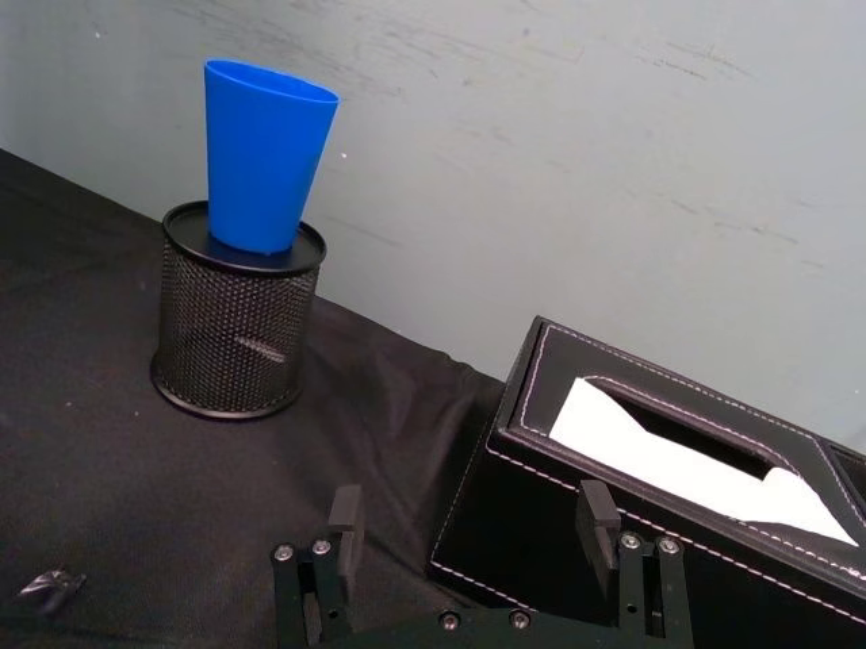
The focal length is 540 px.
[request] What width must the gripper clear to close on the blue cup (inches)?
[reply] About 2.0 inches.
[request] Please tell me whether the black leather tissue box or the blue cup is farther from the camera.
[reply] The blue cup.
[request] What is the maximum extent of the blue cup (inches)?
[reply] About 3.7 inches.
